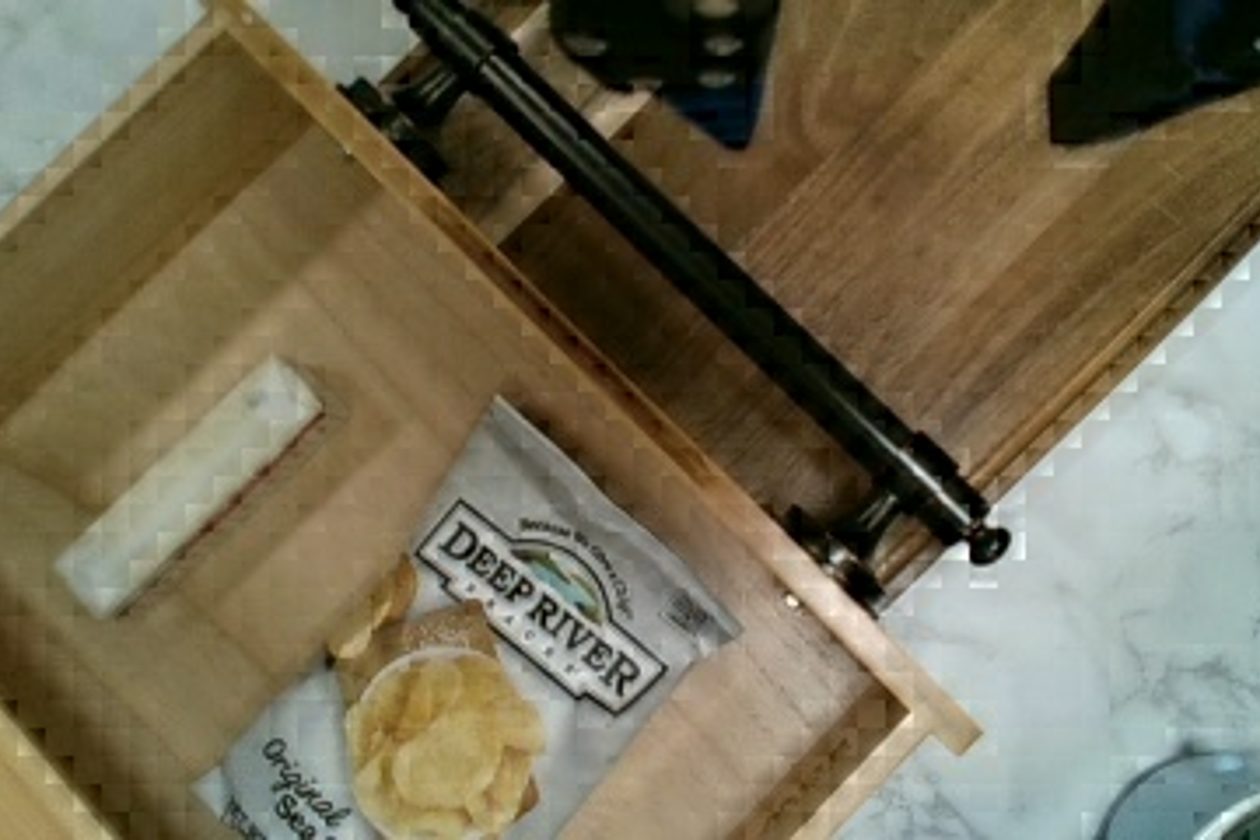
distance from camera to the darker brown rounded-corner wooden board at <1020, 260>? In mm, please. Approximately 450 mm
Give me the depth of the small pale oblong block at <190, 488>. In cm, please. Approximately 40.8 cm
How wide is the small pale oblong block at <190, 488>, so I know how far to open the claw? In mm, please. Approximately 29 mm
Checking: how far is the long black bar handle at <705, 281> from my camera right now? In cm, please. Approximately 38.6 cm
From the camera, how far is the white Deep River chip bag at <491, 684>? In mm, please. Approximately 391 mm
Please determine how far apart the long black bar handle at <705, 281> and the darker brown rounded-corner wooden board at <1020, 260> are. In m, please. Approximately 0.147 m
